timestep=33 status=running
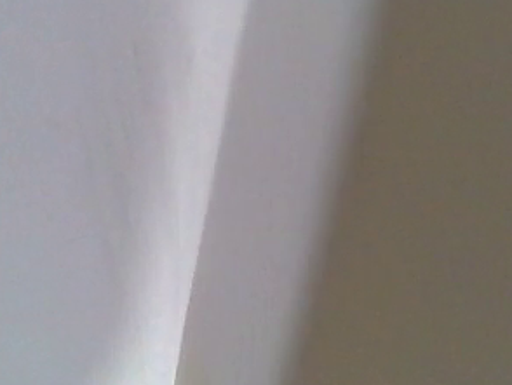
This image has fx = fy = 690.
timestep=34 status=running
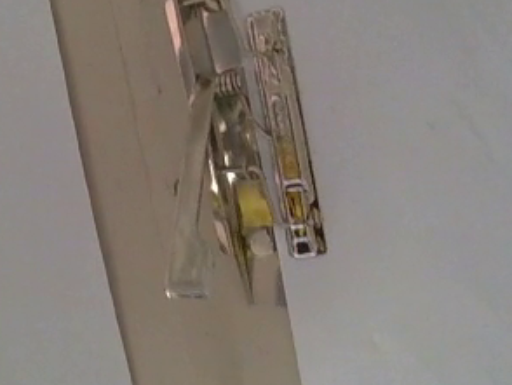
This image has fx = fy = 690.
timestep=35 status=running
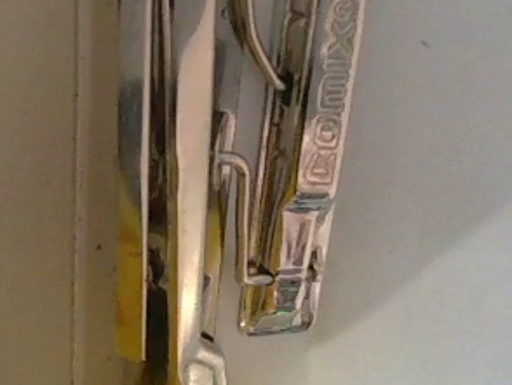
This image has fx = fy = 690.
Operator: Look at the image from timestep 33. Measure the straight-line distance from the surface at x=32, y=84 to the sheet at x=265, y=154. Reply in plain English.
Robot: They're about 8 cm apart.
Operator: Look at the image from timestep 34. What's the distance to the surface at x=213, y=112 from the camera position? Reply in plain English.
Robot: Close to 20 cm.
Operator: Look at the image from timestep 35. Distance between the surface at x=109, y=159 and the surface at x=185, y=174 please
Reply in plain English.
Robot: Approximately 1 cm.
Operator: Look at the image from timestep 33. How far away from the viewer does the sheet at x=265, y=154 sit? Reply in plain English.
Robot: About 16 cm.
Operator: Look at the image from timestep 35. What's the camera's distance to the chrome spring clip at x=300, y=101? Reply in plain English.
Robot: Looks like 8 cm.
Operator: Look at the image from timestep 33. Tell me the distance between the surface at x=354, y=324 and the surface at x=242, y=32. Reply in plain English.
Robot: Straight line: 7 cm.
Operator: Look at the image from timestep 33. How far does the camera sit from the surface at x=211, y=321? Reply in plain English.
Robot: Estimated at 17 cm.
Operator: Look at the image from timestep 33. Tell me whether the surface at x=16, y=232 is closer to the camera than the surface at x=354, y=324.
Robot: no
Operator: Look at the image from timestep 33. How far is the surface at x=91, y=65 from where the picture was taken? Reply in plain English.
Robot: Roughly 18 cm from the viewpoint.
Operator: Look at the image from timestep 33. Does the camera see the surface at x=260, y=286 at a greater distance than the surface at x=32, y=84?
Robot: no
